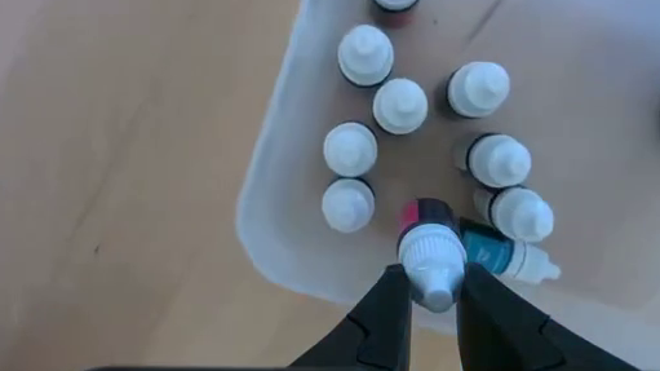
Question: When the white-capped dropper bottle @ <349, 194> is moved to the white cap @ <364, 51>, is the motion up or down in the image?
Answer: up

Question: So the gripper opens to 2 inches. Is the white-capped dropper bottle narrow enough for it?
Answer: Yes

